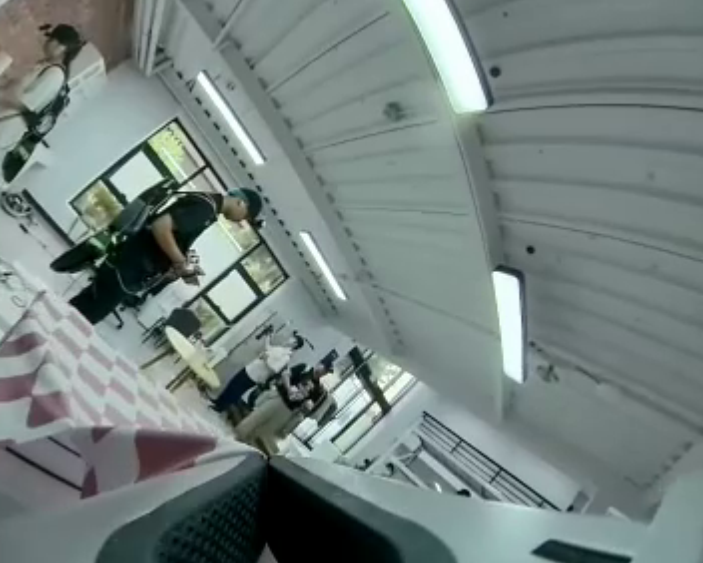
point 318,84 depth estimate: 2.76 m
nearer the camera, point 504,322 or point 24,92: point 24,92
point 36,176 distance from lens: 3.22 m
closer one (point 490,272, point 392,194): point 490,272
